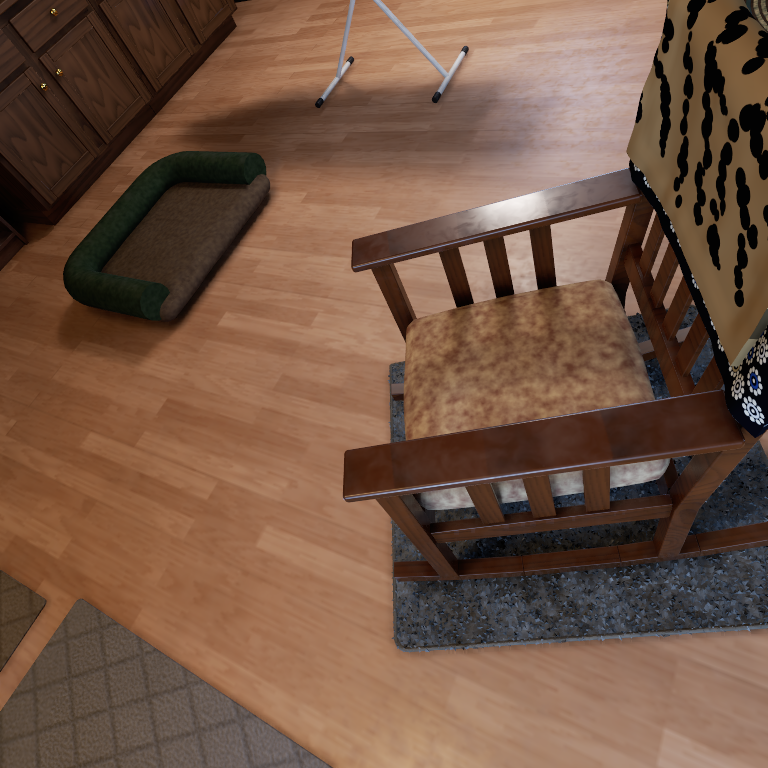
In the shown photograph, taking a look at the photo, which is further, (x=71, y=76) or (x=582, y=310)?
(x=71, y=76)

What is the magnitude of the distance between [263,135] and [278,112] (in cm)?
18.0

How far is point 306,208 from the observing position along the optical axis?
2309 millimetres

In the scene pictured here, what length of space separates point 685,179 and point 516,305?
1.325 feet

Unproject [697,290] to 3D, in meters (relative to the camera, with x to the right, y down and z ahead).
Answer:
(0.457, -0.136, 0.827)

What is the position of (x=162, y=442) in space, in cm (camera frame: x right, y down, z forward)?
(-72.0, 19.0, 184.5)

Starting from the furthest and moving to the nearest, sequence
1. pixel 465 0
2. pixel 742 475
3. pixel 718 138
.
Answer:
pixel 465 0 > pixel 742 475 > pixel 718 138

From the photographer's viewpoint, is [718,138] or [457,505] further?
[457,505]

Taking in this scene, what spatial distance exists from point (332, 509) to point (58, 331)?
63.23 inches

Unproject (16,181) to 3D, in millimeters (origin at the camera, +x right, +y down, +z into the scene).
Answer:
(-1736, -957, 2680)

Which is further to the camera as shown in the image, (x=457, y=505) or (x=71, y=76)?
(x=71, y=76)

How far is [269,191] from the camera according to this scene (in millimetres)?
2465

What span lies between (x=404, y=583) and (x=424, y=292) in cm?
92.4

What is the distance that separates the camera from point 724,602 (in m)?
1.119

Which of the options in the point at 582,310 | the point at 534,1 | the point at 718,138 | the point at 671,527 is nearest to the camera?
the point at 718,138

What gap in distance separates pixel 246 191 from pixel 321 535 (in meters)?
1.515

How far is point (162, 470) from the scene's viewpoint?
177.8 cm

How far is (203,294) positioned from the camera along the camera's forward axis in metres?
2.210

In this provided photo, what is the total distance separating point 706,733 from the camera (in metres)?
1.025

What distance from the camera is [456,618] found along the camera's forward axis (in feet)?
4.130

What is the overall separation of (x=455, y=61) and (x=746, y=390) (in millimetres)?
2342

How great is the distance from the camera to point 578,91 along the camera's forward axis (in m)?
2.169

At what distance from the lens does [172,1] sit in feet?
10.353
